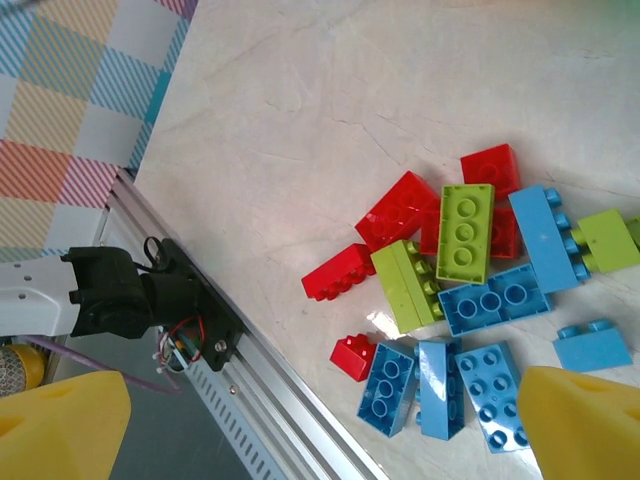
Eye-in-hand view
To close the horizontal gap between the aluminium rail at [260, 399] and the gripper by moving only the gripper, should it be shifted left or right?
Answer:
left
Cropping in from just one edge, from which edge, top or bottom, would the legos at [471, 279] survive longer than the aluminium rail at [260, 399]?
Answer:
bottom
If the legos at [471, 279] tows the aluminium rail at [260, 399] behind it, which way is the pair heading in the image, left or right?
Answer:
right
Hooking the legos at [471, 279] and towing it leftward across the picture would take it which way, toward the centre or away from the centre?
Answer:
toward the centre
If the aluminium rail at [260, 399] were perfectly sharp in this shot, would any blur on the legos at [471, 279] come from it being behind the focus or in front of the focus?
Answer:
in front of the focus
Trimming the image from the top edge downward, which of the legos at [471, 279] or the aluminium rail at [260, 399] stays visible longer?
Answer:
the aluminium rail
